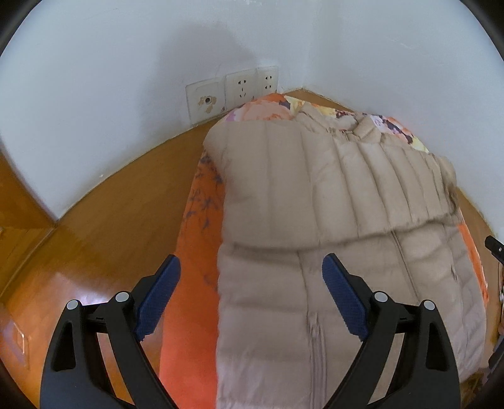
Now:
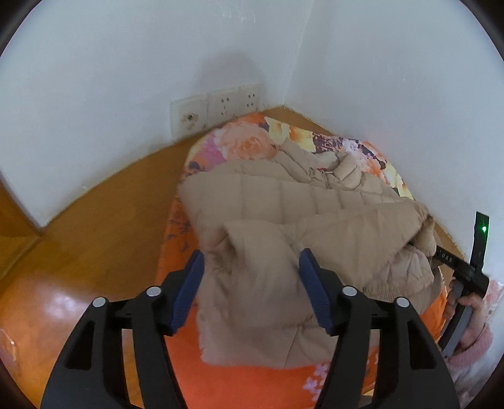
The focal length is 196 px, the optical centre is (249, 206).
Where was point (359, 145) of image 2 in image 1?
[384, 120]
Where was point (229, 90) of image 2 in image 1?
[245, 72]
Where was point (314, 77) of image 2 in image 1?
[330, 56]
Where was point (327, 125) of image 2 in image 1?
[349, 103]
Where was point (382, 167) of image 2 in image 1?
[409, 142]
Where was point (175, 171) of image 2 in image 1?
[195, 153]
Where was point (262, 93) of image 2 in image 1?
[279, 75]
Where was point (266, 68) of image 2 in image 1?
[280, 49]
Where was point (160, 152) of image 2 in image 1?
[179, 137]
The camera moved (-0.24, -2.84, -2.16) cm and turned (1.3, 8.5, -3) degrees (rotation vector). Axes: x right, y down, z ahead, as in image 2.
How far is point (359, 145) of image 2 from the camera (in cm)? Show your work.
In image 1: (384, 120)
Lens distortion: too large to triangulate
Depth ≈ 45.1 cm
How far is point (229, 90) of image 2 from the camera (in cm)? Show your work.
In image 1: (245, 72)
Lens distortion: too large to triangulate
Depth ≈ 37.7 cm
